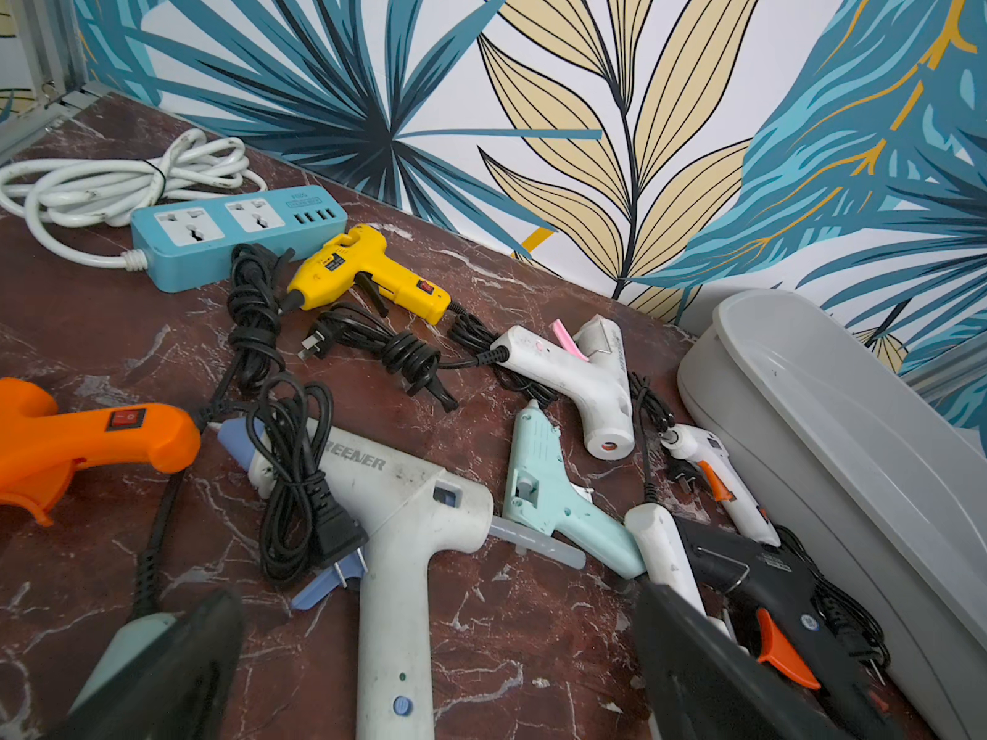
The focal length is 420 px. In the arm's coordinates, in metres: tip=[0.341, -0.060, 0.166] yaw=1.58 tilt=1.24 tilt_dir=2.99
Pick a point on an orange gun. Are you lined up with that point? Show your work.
Orange gun: at (13, 453)
Where the gripper would land if lowered straight down: (304, 688)
Offset right in the image ≈ -0.146 m
Offset up in the image ≈ 0.070 m
Image right, in the arm's axes = (cos(yaw), sin(yaw)) = (cos(1.58), sin(1.58)) = (-0.009, 1.000)
Image up, in the arm's axes = (-sin(yaw), cos(yaw)) = (-1.000, -0.009)
Move = offset right · image right + offset up · image up = -0.146 · (-0.009, 1.000) + 0.070 · (-1.000, -0.009) = (-0.069, -0.147) m
New position = tip + move = (0.341, -0.060) + (-0.069, -0.147) = (0.272, -0.207) m
Distance to move = √((-0.069)² + (-0.147)²) = 0.162 m
Lined up (within 0.02 m)? 0.162 ≥ 0.02, so no
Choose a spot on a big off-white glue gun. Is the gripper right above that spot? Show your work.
Big off-white glue gun: at (421, 510)
Where the gripper would land if lowered straight down: (304, 688)
Offset right in the image ≈ 0.042 m
Offset up in the image ≈ 0.075 m
Image right, in the arm's axes = (cos(yaw), sin(yaw)) = (cos(1.58), sin(1.58)) = (-0.009, 1.000)
Image up, in the arm's axes = (-sin(yaw), cos(yaw)) = (-1.000, -0.009)
Move = offset right · image right + offset up · image up = 0.042 · (-0.009, 1.000) + 0.075 · (-1.000, -0.009) = (-0.075, 0.041) m
New position = tip + move = (0.341, -0.060) + (-0.075, 0.041) = (0.266, -0.019) m
Distance to move = √((-0.075)² + 0.041²) = 0.085 m
Lined up (within 0.02 m)? 0.085 ≥ 0.02, so no
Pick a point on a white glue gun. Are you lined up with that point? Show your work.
White glue gun: at (688, 443)
Where the gripper would land if lowered straight down: (304, 688)
Offset right in the image ≈ 0.298 m
Offset up in the image ≈ 0.176 m
Image right, in the arm's axes = (cos(yaw), sin(yaw)) = (cos(1.58), sin(1.58)) = (-0.009, 1.000)
Image up, in the arm's axes = (-sin(yaw), cos(yaw)) = (-1.000, -0.009)
Move = offset right · image right + offset up · image up = 0.298 · (-0.009, 1.000) + 0.176 · (-1.000, -0.009) = (-0.179, 0.296) m
New position = tip + move = (0.341, -0.060) + (-0.179, 0.296) = (0.162, 0.236) m
Distance to move = √((-0.179)² + 0.296²) = 0.346 m
Lined up (within 0.02 m)? 0.346 ≥ 0.02, so no
